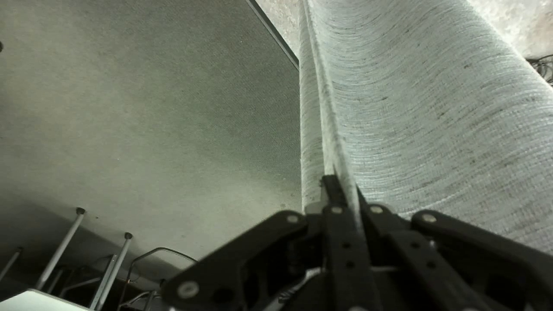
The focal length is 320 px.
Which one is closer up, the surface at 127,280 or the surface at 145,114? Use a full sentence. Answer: Checking the surface at 127,280 against the surface at 145,114, the one with less depth is the surface at 145,114.
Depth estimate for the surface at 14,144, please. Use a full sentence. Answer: The distance from the camera to the surface at 14,144 is 2.21 m.
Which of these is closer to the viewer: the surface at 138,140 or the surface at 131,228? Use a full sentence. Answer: Depth-wise, of the surface at 138,140 and the surface at 131,228, the nearer is the surface at 138,140.
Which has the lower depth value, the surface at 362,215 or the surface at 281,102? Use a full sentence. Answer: The surface at 362,215 and the surface at 281,102 differ in depth, and the closer of them is the surface at 362,215.
